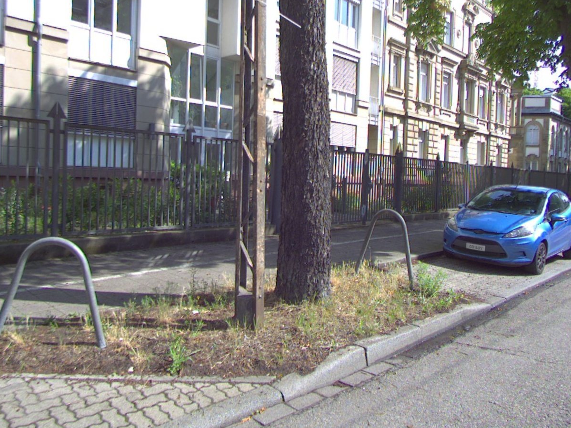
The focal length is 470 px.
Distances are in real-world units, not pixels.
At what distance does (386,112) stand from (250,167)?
21880 millimetres

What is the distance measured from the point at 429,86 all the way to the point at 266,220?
26.4 metres

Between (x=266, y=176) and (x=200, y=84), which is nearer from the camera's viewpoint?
(x=266, y=176)

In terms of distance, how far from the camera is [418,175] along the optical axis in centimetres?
1550

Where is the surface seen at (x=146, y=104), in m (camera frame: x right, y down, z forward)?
(-4.34, -3.28, 14.40)

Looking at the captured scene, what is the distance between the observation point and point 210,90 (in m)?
19.8

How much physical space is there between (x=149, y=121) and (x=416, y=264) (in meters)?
9.67

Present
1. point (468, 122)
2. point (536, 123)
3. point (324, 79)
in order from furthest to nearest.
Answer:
point (536, 123) → point (468, 122) → point (324, 79)

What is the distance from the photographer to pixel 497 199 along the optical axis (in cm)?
1070

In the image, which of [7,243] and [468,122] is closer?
[7,243]

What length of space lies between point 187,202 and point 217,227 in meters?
0.86

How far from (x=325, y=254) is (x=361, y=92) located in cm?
1613

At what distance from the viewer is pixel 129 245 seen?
308 inches

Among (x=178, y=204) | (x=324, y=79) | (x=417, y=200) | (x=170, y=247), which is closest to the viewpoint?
(x=324, y=79)

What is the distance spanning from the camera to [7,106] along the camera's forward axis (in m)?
11.5

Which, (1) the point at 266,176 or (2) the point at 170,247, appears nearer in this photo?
(1) the point at 266,176

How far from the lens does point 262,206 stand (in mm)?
4137

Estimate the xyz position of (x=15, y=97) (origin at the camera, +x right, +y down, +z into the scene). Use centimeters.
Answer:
(-693, -287, 1159)

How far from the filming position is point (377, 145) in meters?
24.5

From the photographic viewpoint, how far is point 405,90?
2583 centimetres

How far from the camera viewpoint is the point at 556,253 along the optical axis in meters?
9.14

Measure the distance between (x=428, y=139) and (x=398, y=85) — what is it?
4.22 m

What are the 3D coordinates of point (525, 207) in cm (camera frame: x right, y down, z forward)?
(454, -12, 929)
